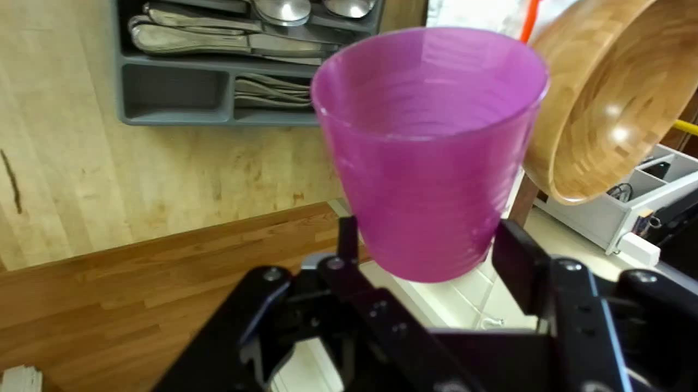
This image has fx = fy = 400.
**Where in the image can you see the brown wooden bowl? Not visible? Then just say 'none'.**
(605, 109)

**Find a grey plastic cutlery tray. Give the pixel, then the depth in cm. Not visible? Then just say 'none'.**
(174, 89), 48.3 cm

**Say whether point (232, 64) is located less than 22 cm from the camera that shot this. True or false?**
False.

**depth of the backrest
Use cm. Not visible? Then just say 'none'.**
none

